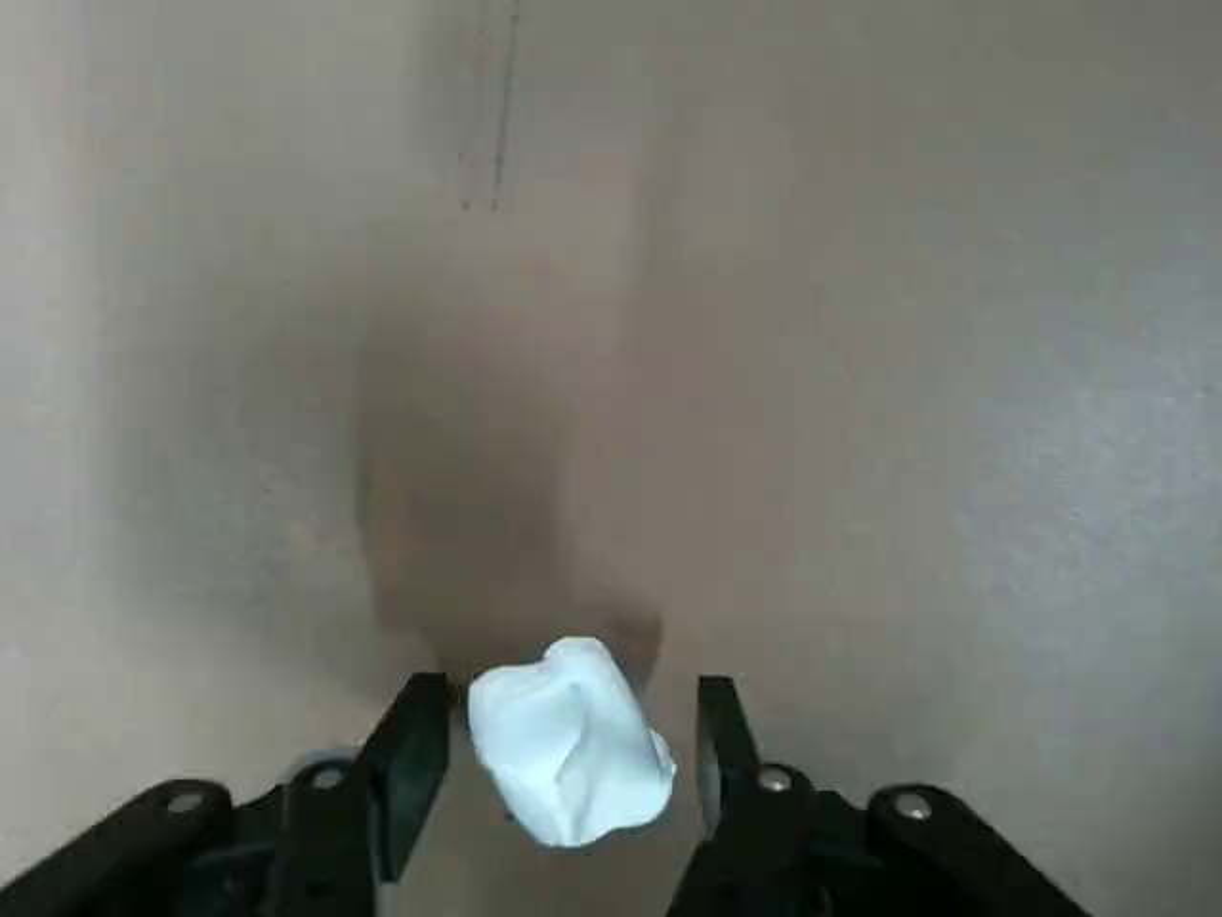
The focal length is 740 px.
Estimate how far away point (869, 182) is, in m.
0.13
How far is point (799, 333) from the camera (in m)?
0.14
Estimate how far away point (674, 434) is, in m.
0.15
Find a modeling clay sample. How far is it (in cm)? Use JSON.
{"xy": [571, 740], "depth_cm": 13.8}
